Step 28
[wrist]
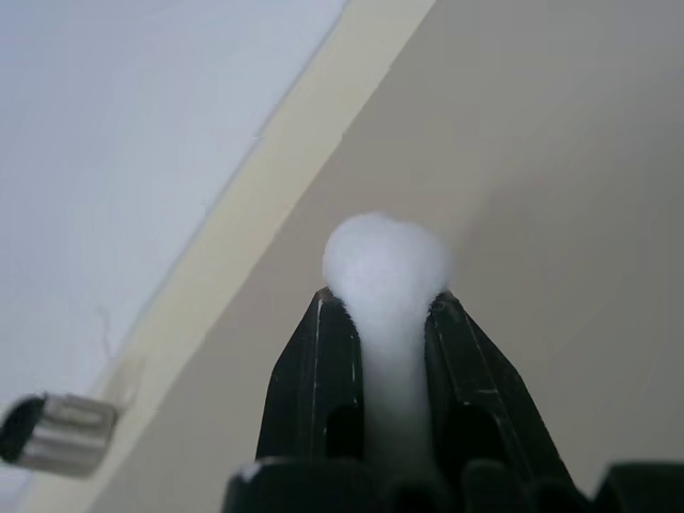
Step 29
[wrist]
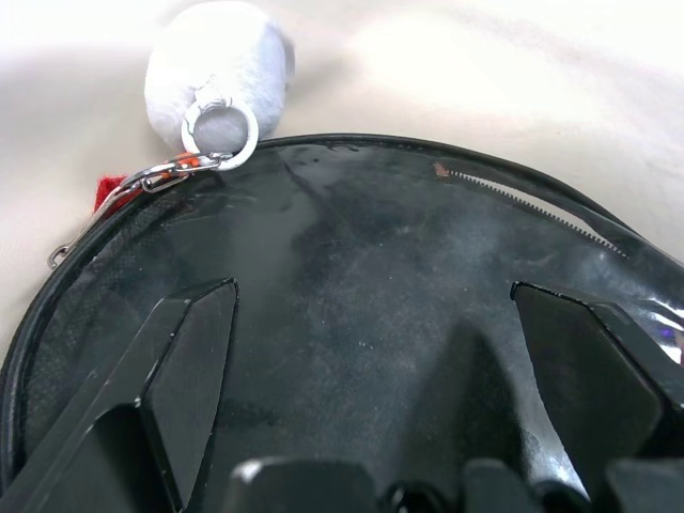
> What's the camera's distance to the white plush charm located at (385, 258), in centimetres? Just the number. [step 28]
7.6
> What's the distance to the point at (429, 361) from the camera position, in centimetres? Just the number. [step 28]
7.0
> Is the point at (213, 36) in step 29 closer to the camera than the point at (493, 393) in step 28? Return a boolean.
false
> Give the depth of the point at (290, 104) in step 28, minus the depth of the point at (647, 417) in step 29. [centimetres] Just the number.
41.8
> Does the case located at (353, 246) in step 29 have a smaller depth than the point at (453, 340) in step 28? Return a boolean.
false
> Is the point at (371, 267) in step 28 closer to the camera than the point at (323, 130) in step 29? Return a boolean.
true
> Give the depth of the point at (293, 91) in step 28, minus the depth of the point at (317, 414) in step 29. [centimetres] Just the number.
39.3
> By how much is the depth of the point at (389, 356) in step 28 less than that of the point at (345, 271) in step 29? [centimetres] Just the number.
4.8
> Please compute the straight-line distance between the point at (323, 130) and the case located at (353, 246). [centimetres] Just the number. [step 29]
6.7
